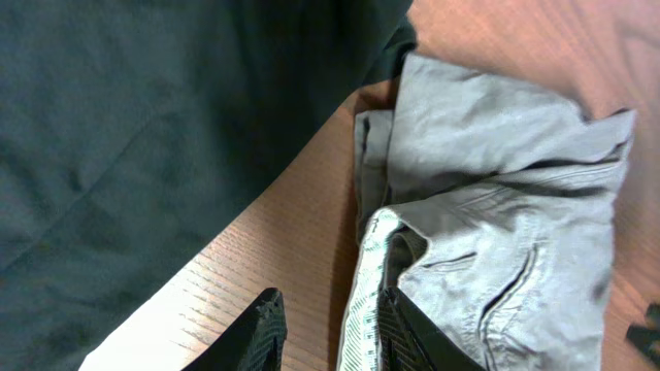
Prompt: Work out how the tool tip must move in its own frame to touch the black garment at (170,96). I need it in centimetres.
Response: 8.9 left / 3.6 up / 11.6 forward

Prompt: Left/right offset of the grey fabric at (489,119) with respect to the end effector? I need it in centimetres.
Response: 12.0 right

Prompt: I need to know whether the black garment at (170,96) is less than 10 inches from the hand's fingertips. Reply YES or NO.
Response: YES.

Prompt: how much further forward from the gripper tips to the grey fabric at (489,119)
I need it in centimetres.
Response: 18.0

